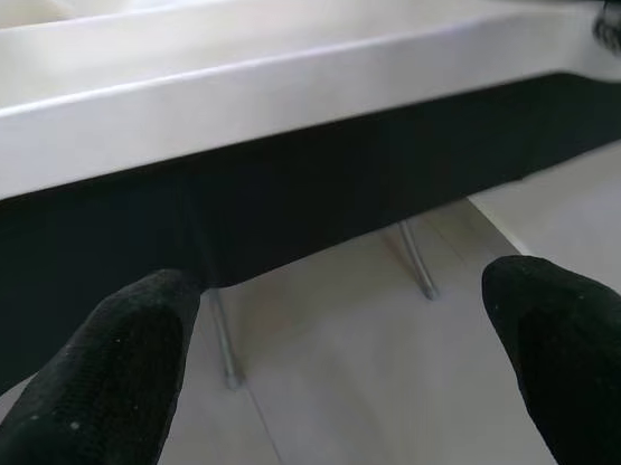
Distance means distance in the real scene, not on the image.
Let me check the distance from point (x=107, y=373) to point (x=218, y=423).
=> 32.4 inches.
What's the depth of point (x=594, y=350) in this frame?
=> 2.6 inches.
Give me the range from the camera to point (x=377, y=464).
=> 31.4 inches.
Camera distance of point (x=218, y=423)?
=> 31.9 inches.
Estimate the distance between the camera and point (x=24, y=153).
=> 4.6 inches.
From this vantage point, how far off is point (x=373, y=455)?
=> 31.6 inches.
